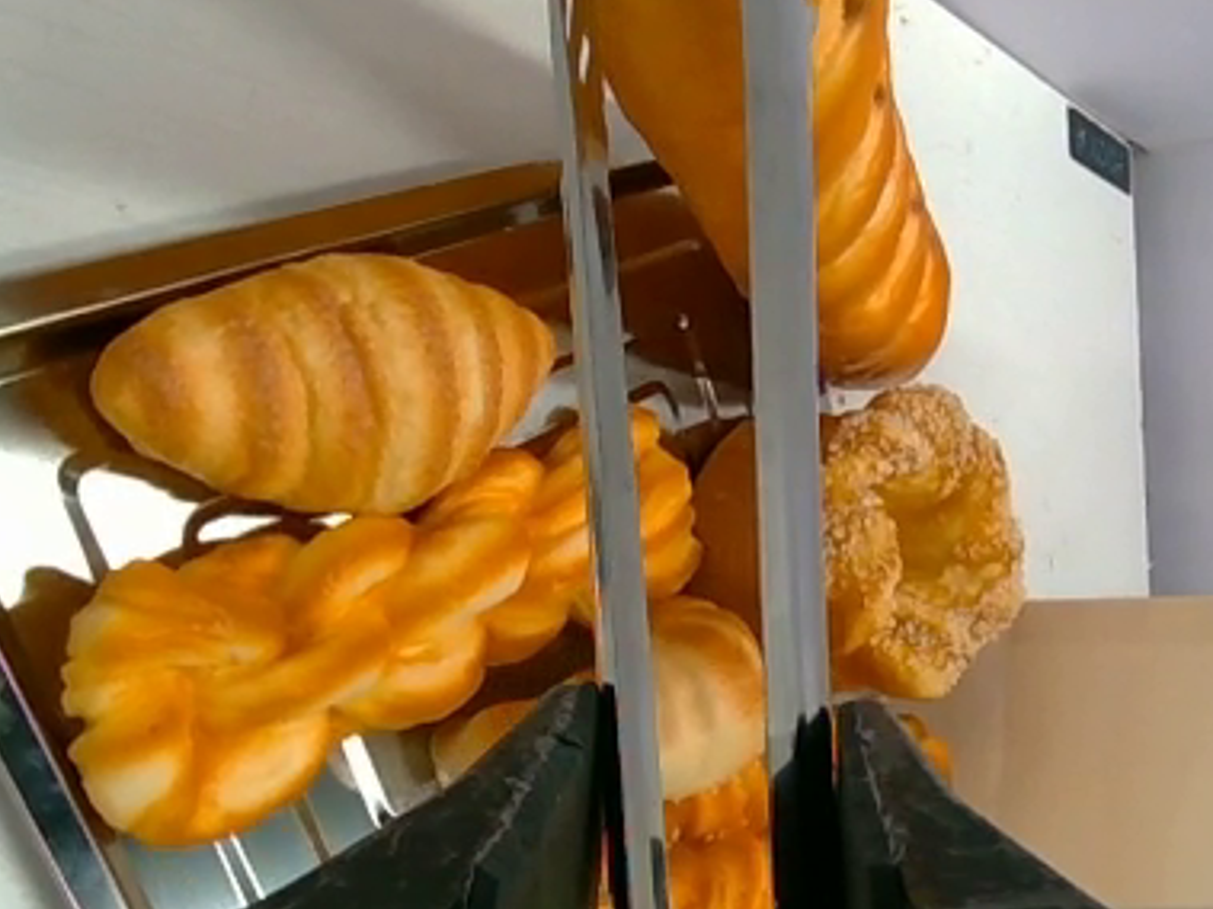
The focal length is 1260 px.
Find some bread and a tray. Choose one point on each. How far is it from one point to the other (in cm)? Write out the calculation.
Bread: pixel (334, 379), depth ≈ 30.4 cm
Tray: pixel (8, 497), depth ≈ 28.1 cm
Offset across the image ≈ 7.3 cm
Depth offset = 30.4 - 28.1 = 2.3 cm
Distance = sqrt(offset across the image^2 + depth offset^2) = sqrt(7.3^2 + 2.3^2) = 7.7 cm
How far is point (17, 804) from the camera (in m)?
0.28
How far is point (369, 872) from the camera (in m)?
0.09
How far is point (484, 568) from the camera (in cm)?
35.5
